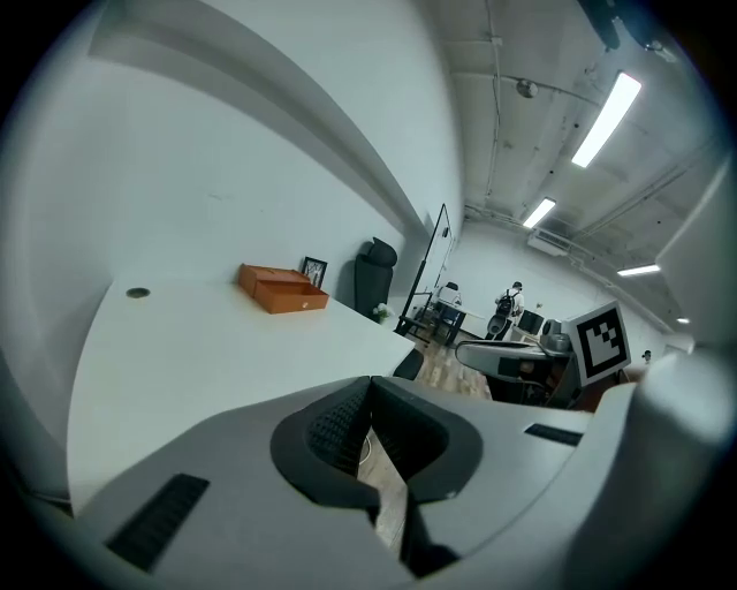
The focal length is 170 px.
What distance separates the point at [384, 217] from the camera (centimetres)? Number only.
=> 134
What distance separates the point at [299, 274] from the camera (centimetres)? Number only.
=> 79
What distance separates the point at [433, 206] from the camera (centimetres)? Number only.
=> 179
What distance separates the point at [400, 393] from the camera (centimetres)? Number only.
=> 8
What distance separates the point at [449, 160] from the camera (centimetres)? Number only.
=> 177
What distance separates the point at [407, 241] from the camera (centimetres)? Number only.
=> 195
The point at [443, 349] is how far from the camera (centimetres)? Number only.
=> 328
